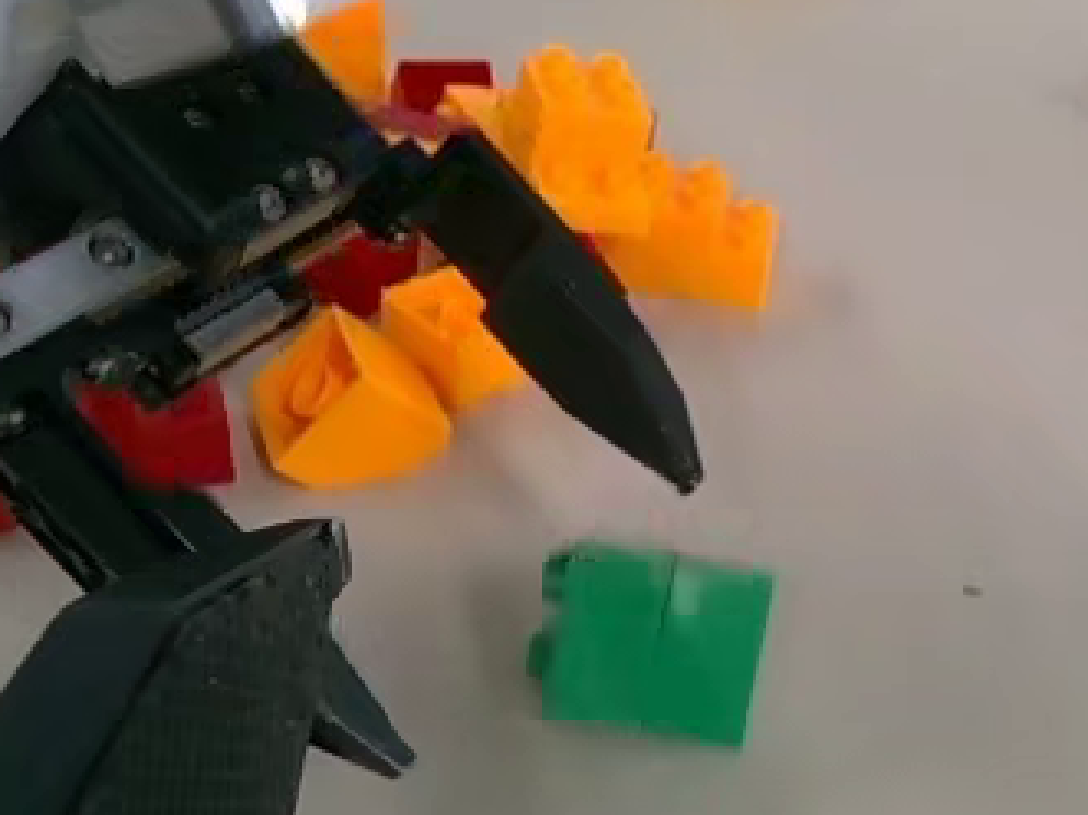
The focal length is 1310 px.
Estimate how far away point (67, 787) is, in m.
0.062
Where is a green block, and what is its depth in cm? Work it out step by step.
Location: (655, 635)
Opposite edges: (547, 627), (758, 658)
Size in the image = √((758 − 547)² + (658 − 627)²) = 213 px
Physical size ≈ 3.7 cm
Distance = focal length × physical size ÷ size in the image = 1310 × 3.7 ÷ 213 = 22.8 cm
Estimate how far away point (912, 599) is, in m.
0.279
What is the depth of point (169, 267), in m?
0.183
